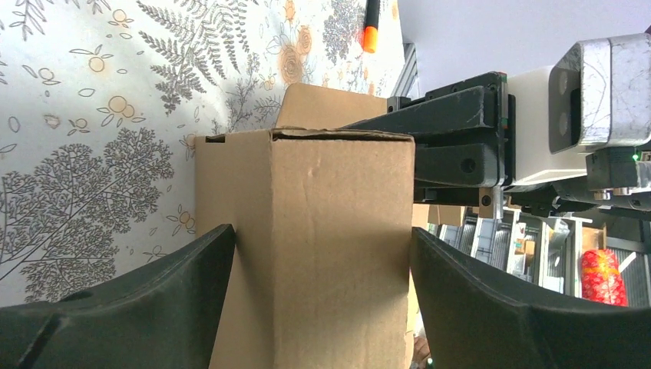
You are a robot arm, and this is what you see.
Prompt: How much farther than pixel [267, 69] is pixel [579, 283] from the camera? In centimetres, please. Format: JSON
Response: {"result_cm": 308.1}

Prompt: Pixel [604, 147] or pixel [290, 227], which one's closer? Format: JSON
Response: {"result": "pixel [290, 227]"}

Prompt: Tell me the distance from the viewpoint to pixel [590, 124]. In centimetres, please. Format: JSON
Response: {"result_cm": 12.5}

Prompt: Depth estimate for pixel [347, 309], please. In centimetres, please. Format: JSON
Response: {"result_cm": 12.3}

Prompt: So is pixel [530, 290] further from the camera than 6 cm, would you say? Format: JSON
Response: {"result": true}

